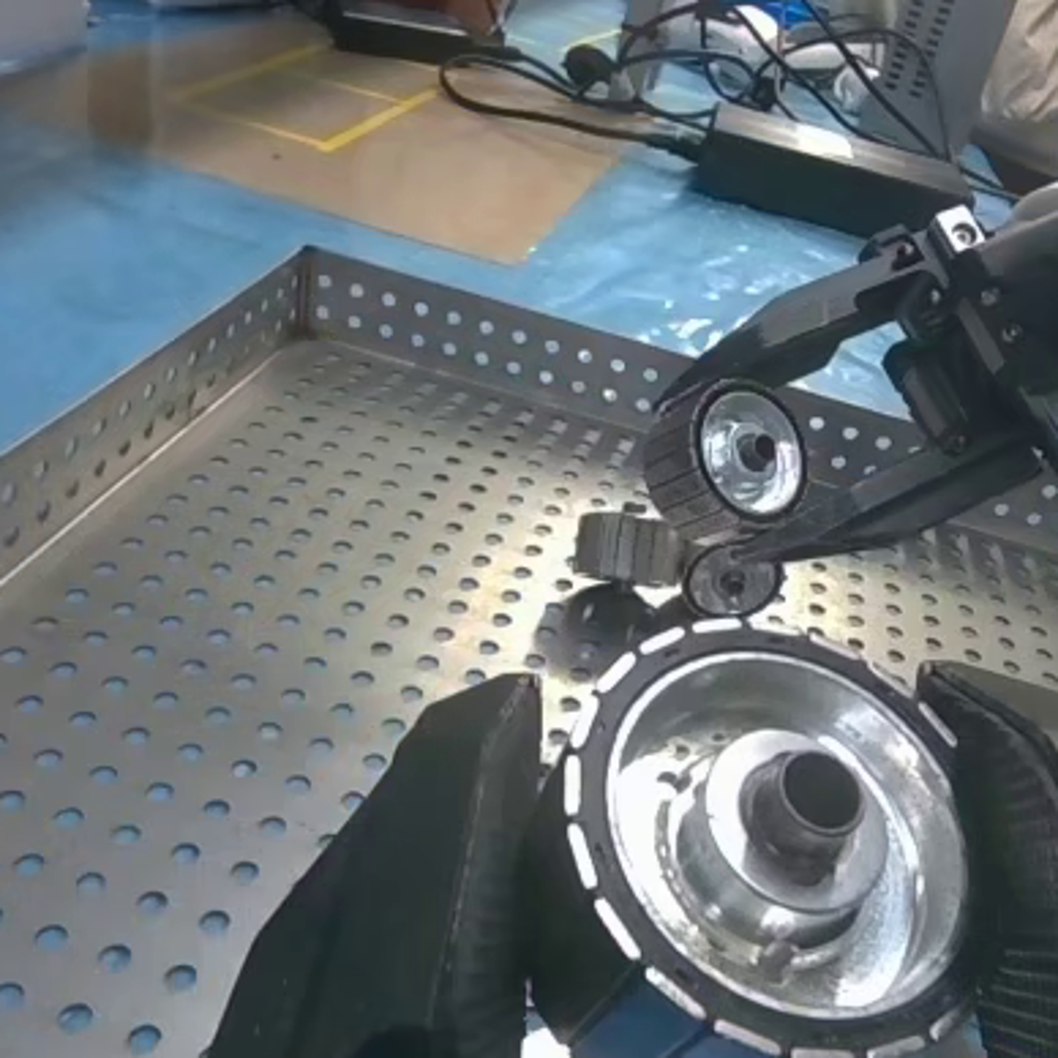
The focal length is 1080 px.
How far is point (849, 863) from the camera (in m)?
0.083
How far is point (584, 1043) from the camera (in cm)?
8.4
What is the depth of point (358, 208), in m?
0.596
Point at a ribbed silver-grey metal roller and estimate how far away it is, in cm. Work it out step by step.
Location: (753, 936)
Edge pixels: (530, 879), (966, 867)
Apparent size = √((966 - 530)² + (879 - 867)²) = 436 px
Physical size ≈ 3.5 cm
Distance = focal length · physical size / apparent size = 1080 · 3.5 / 436 = 8.7 cm
